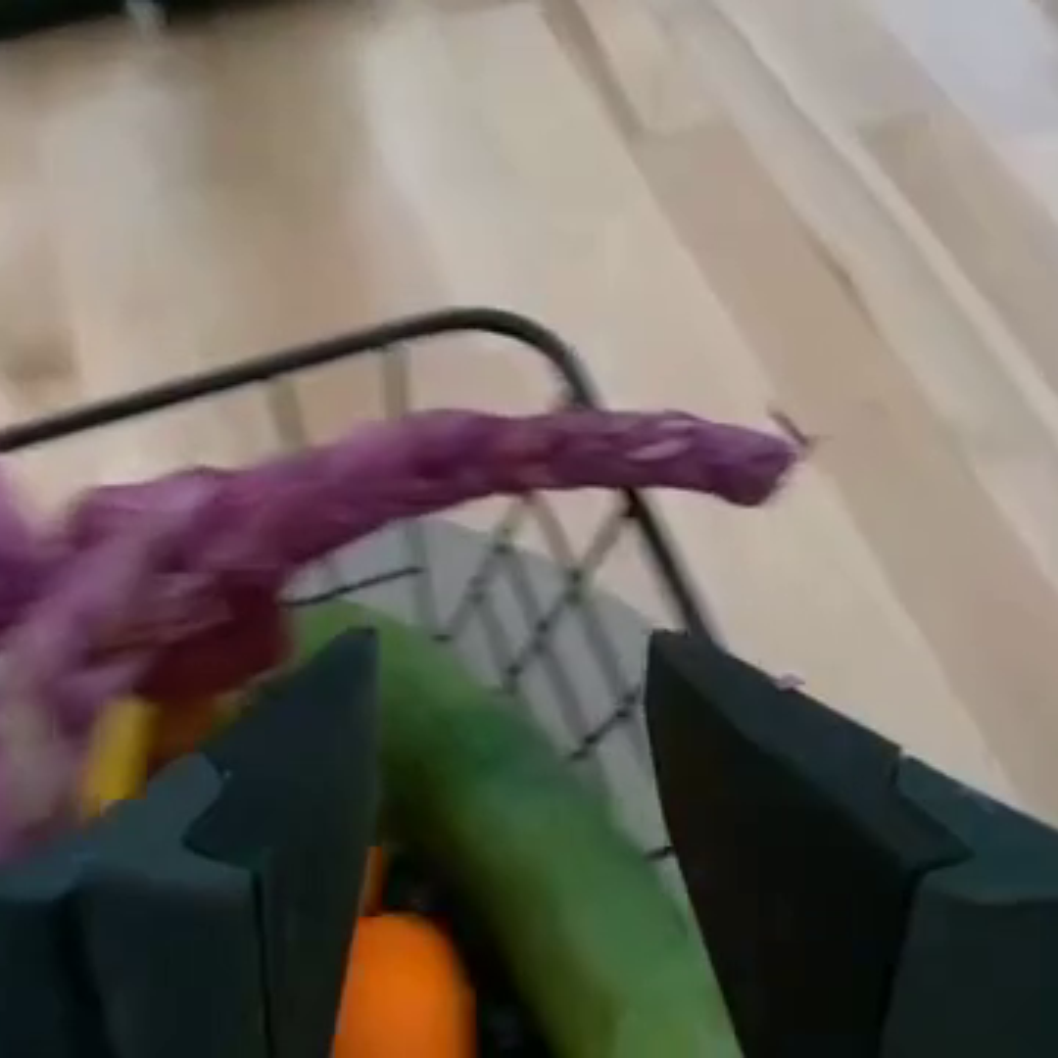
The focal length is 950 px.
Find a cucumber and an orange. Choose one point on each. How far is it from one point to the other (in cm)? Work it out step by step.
Cucumber: pixel (521, 839), depth ≈ 19.4 cm
Orange: pixel (407, 985), depth ≈ 16.7 cm
Difference in the image plane ≈ 2.9 cm
Depth difference = 19.4 − 16.7 = 2.7 cm
Total distance = √(difference in the image plane² + depth difference²) = √(2.9² + 2.7²) = 4.0 cm
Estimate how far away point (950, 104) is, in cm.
43.0
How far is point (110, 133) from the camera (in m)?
0.440
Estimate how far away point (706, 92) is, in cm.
44.0
